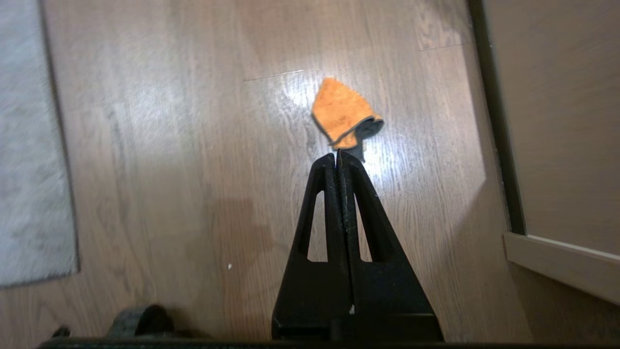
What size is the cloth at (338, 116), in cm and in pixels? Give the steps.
Physical size ≈ 14.9 cm
Edges: (313, 102), (374, 135)
Apparent size = sqrt((374 - 313)^2 + (135 - 102)^2) = 69 px
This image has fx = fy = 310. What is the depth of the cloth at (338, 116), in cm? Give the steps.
Distance from the camera = focal length * physical size / apparent size = 310 * 14.9 / 69 = 66.9 cm
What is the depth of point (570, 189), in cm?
49.9
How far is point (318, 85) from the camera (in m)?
0.67
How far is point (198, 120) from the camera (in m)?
0.67
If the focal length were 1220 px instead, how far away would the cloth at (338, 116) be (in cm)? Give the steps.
Distance from the camera = focal length * physical size / apparent size = 1220 * 14.9 / 69 = 263.4 cm
